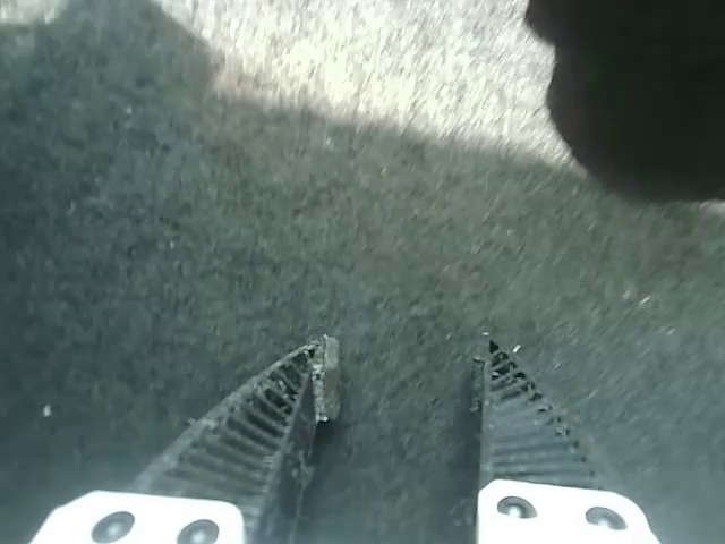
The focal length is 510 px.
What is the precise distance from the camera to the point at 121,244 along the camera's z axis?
14.2 centimetres

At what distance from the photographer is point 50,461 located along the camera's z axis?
0.13 m

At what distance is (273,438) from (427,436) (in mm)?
54

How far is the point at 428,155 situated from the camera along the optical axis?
0.501 ft

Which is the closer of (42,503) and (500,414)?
(500,414)

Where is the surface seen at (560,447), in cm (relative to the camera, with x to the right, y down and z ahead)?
(3.6, 3.3, 9.3)

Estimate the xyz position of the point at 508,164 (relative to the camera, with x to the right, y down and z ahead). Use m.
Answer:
(0.045, -0.030, 0.155)

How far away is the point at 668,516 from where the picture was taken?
150mm

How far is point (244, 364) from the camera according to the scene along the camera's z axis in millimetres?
142

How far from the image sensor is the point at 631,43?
0.16 m

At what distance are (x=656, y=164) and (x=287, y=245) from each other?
116mm

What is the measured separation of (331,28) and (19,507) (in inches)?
6.13

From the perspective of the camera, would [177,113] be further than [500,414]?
Yes

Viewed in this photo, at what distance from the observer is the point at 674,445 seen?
153mm

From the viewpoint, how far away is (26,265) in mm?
137

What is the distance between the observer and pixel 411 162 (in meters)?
0.15

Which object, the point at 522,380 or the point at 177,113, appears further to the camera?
the point at 177,113

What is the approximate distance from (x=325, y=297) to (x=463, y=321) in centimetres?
4.1

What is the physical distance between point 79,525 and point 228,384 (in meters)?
0.07

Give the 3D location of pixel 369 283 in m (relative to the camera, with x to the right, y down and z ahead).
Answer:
(0.003, 0.005, 0.148)
